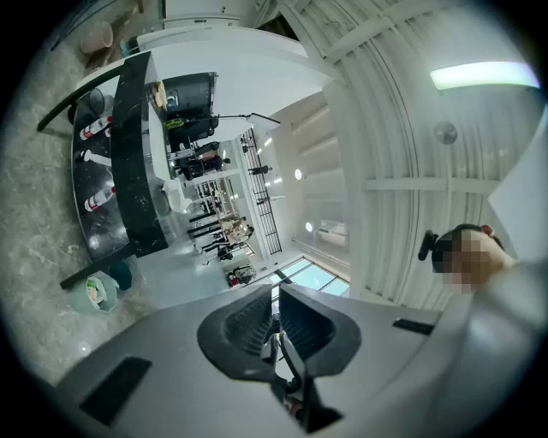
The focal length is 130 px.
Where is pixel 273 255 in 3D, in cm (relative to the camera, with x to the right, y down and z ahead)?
(-20.4, 204.5, 769.5)

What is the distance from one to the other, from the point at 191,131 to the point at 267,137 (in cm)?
530.6

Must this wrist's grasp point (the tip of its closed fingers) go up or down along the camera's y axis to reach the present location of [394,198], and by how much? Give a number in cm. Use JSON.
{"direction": "up", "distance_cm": 36.7}

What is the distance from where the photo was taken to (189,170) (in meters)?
2.134

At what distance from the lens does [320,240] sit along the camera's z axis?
6.844 meters

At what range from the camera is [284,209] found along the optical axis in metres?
7.345

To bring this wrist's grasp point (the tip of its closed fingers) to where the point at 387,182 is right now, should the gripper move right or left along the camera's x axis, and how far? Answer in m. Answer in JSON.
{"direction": "right", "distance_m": 1.277}

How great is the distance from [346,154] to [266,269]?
6467 millimetres

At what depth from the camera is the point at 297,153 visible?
639.9 centimetres

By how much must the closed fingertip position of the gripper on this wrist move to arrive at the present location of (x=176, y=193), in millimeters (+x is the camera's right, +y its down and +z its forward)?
(-494, -190, 419)

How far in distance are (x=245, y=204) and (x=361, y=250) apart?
18.138 feet

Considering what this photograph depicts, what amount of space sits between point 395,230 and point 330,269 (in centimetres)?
478.1

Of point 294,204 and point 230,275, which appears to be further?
point 294,204

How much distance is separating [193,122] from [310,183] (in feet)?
19.332

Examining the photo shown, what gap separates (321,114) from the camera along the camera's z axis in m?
4.599

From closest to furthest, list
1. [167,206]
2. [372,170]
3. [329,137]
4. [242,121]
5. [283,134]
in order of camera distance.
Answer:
[167,206] < [372,170] < [242,121] < [329,137] < [283,134]

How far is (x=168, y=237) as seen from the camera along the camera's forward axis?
43.1cm

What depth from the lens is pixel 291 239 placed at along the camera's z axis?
26.874 ft

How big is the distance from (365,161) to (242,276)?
6.563 meters

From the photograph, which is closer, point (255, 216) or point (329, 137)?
point (329, 137)

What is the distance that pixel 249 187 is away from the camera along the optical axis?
20.059ft

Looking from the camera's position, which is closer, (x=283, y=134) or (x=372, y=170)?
(x=372, y=170)

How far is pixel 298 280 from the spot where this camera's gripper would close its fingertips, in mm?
6455

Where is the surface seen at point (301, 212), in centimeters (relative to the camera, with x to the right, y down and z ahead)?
(145.7, -54.1, 746.6)

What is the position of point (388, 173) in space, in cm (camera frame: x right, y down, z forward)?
(143.4, -62.8, 130.4)

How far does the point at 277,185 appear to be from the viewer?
267.64 inches

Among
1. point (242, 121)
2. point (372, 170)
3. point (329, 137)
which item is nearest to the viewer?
point (372, 170)
